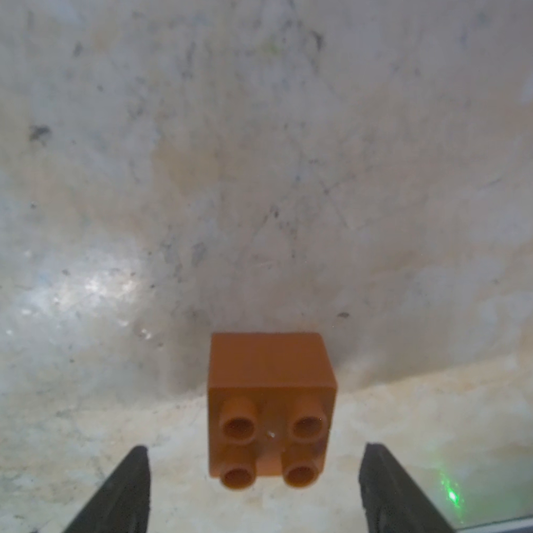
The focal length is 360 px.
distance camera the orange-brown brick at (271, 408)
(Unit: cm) 9 cm
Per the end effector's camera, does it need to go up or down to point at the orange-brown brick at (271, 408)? Up
